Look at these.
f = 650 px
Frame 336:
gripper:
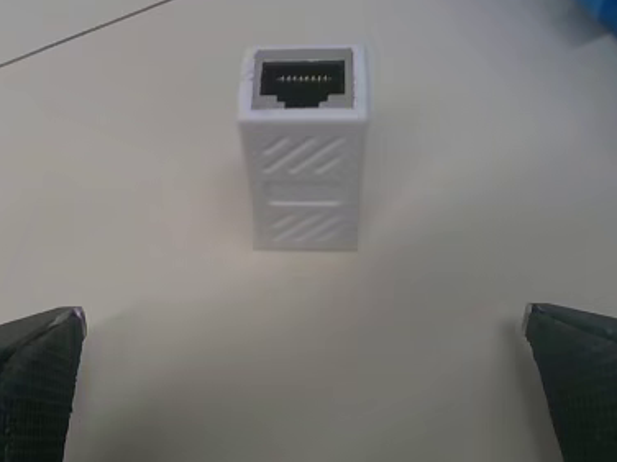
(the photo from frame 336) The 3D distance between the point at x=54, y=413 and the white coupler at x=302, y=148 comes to 0.055 m.
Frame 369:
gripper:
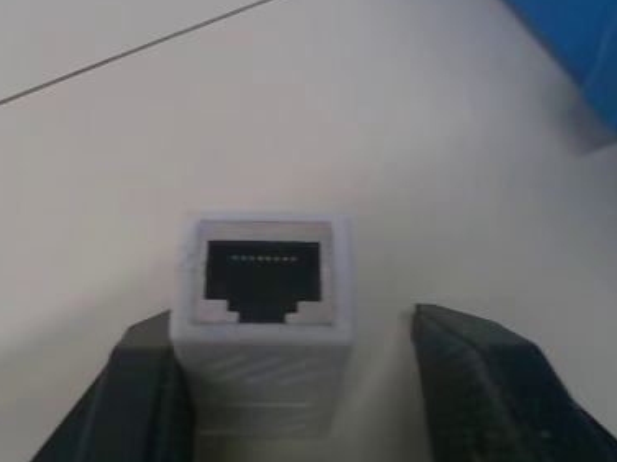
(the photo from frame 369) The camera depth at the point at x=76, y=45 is 0.142 m.
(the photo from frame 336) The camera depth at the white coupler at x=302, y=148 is 0.106 m.
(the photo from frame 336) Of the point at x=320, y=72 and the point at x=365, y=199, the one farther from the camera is the point at x=365, y=199.
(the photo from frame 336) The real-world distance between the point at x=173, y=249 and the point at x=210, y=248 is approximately 0.007 m.
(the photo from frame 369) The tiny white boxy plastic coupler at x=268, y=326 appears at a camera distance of 0.074 m.
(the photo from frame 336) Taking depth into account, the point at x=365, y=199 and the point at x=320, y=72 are 0.033 m apart.
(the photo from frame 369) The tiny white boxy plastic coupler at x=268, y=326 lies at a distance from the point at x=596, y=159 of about 0.085 m.
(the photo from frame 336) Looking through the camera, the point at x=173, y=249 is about 0.126 m away.
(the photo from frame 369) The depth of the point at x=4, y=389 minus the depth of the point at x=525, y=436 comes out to 0.032 m.
